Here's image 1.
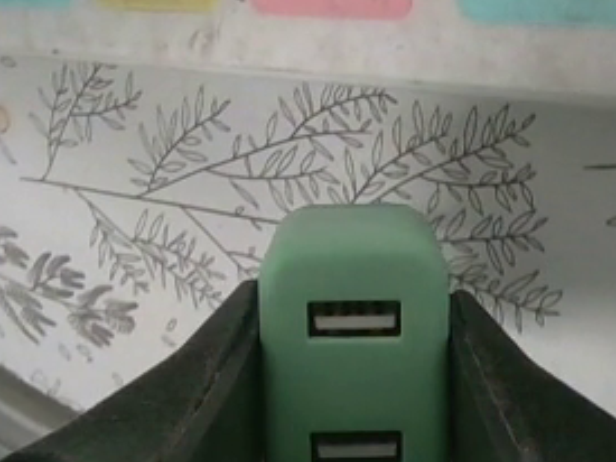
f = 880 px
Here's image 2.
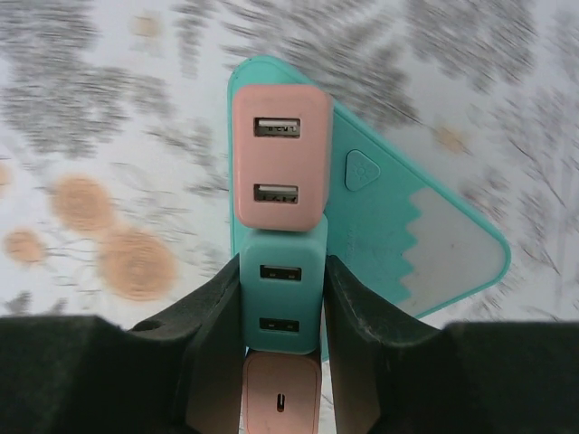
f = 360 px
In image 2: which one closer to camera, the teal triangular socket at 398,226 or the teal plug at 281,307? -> the teal plug
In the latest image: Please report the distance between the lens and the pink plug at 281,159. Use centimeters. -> 9.7 centimetres
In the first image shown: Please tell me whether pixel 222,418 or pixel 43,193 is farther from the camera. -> pixel 43,193
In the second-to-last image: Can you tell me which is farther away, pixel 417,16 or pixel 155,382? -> pixel 417,16
